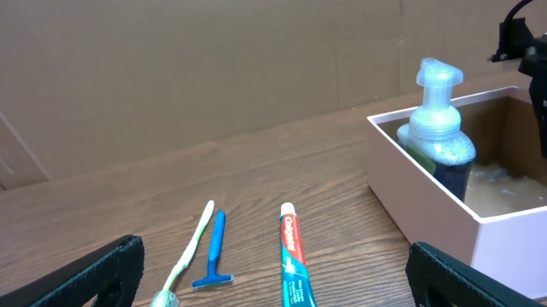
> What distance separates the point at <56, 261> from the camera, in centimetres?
37.0
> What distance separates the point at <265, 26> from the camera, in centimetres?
52.2
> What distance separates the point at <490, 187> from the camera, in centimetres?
33.6
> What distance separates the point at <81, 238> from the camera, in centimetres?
40.4
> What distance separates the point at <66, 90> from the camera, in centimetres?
51.9
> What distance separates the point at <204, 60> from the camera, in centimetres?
53.3
